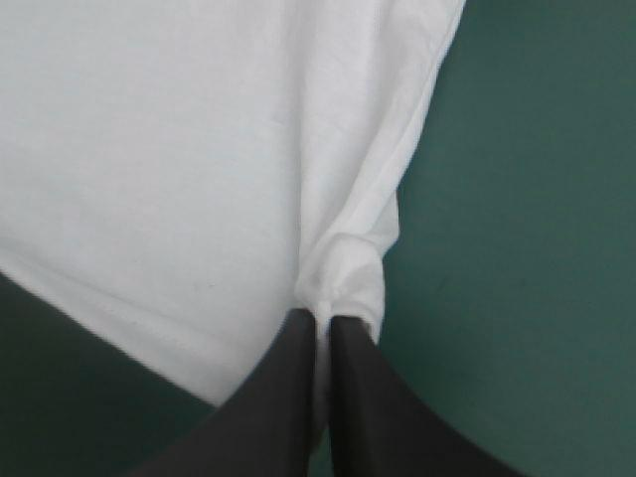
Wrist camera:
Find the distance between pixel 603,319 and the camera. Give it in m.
Approximately 0.230 meters

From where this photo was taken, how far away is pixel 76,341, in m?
Approximately 0.262 meters

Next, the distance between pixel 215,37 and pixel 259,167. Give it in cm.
Approximately 8.7 centimeters

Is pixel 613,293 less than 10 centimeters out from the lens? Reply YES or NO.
NO

